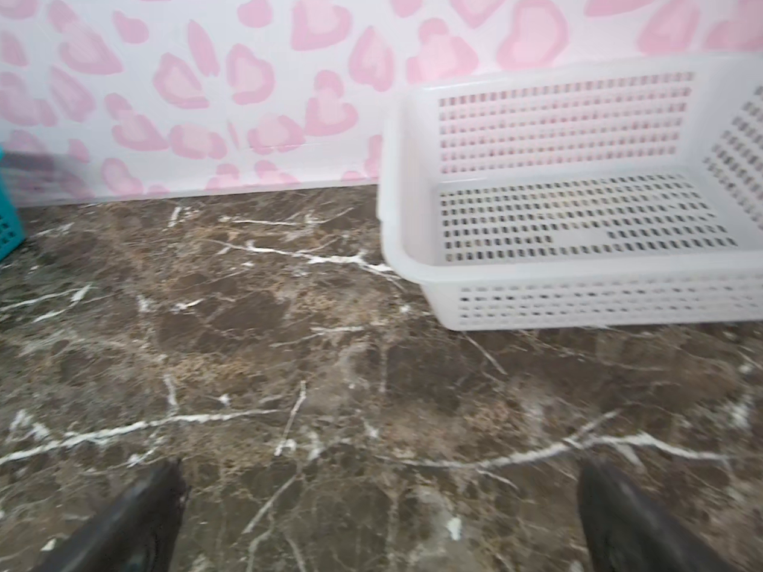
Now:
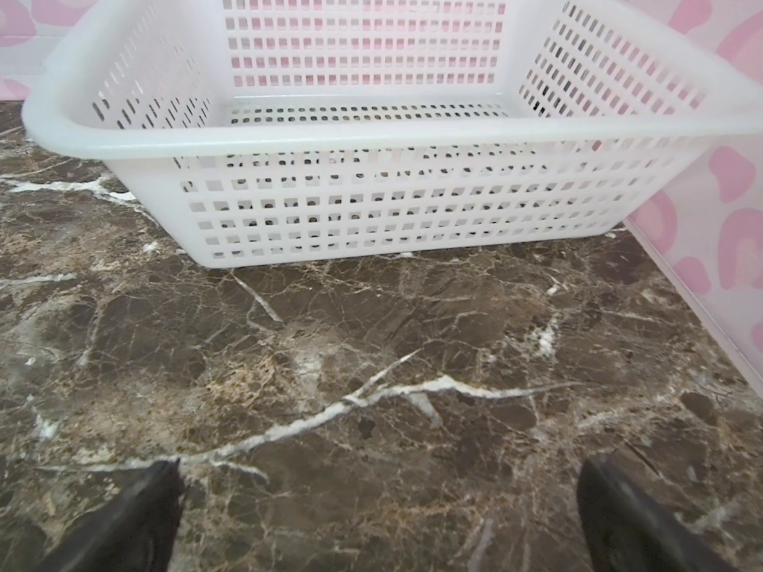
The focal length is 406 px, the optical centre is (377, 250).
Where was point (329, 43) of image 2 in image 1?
[521, 135]
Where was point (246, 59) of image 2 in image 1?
[453, 154]
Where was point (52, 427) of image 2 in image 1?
[375, 431]
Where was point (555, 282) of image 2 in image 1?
[748, 361]
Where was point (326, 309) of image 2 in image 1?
[539, 368]
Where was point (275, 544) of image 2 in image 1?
[529, 533]
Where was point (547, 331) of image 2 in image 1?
[741, 406]
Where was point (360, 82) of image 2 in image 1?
[545, 163]
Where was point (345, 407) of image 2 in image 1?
[565, 447]
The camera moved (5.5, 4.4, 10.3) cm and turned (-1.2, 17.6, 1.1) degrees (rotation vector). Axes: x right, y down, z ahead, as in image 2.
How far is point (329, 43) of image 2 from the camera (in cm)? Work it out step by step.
Match in image 1: (521, 135)
Lens distortion: small, but non-square pixels can throw off triangulation
Depth ~ 35.9 cm
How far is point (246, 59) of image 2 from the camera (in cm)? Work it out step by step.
Match in image 1: (453, 154)
Lens distortion: small, but non-square pixels can throw off triangulation
Depth ~ 35.2 cm
